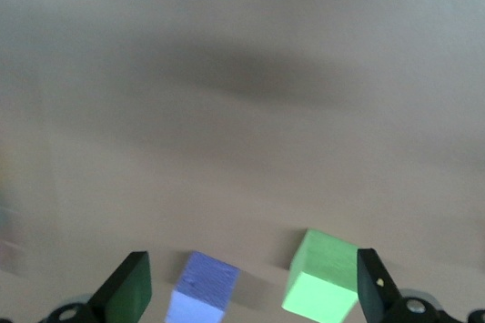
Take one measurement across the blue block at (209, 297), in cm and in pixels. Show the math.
True size ~ 5.9 cm
Opposite edges: (177, 285), (228, 305)
Apparent size = sqrt((228 - 177)**2 + (305 - 285)**2) = 55 px
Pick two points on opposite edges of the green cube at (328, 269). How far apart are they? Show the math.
True size ~ 8.2 cm
Opposite edges: (310, 318), (340, 240)
Apparent size = sqrt((340 - 310)**2 + (318 - 240)**2) = 84 px
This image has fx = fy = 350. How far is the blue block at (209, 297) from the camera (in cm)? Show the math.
Distance = focal length * true size / apparent size = 350 * 5.9 / 55 = 37.5 cm
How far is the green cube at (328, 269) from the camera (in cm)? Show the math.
Distance = focal length * true size / apparent size = 350 * 8.2 / 84 = 34.2 cm
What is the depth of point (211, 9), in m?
0.29
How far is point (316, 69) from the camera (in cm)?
29.5
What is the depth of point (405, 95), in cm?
29.1
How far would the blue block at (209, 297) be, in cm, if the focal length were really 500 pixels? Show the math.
Distance = focal length * true size / apparent size = 500 * 5.9 / 55 = 53.6 cm
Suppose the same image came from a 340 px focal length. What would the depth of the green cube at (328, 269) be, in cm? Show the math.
Distance = focal length * true size / apparent size = 340 * 8.2 / 84 = 33.2 cm
